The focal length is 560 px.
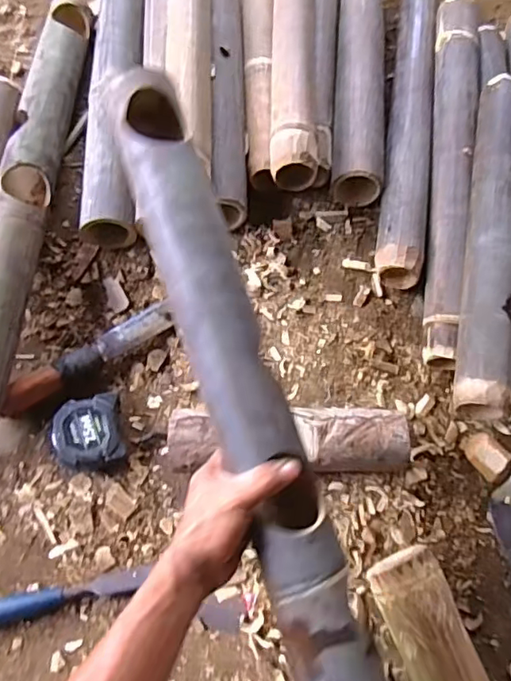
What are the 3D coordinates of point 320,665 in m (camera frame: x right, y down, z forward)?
(0.051, 0.248, 0.423)

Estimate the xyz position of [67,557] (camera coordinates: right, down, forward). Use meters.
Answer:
(-0.211, 0.246, 0.639)

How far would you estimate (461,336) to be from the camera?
0.634 meters

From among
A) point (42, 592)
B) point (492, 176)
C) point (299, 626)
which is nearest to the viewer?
point (299, 626)

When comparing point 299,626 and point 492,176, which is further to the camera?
point 492,176

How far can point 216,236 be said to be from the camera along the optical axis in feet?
1.665

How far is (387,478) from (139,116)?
0.480 metres

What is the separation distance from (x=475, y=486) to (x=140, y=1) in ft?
2.885

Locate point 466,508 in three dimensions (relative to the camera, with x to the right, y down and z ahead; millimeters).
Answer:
(247, 196, 642)

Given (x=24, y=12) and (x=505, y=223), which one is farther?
(x=24, y=12)

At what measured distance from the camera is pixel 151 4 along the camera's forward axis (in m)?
0.904

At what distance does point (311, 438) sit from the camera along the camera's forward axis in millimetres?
624

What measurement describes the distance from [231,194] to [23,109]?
342 mm

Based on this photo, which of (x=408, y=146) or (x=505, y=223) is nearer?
(x=505, y=223)

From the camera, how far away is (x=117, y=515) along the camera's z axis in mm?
655

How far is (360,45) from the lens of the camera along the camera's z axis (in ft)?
2.751

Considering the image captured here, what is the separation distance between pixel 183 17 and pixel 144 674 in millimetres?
815

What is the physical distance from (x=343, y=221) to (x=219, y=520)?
495 millimetres

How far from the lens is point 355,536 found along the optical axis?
24.83 inches

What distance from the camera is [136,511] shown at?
2.159 feet

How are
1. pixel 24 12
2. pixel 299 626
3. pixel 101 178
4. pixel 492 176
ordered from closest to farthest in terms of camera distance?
1. pixel 299 626
2. pixel 492 176
3. pixel 101 178
4. pixel 24 12

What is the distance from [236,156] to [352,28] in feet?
0.996

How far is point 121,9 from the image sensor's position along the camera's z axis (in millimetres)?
892
